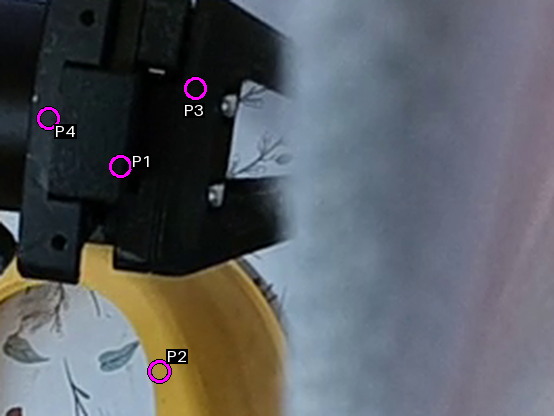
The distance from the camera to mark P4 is 14 centimeters.
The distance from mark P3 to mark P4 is 3 centimeters.
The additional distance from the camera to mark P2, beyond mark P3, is 10 centimeters.
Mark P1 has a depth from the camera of 14 centimeters.
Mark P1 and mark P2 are 13 centimeters apart.
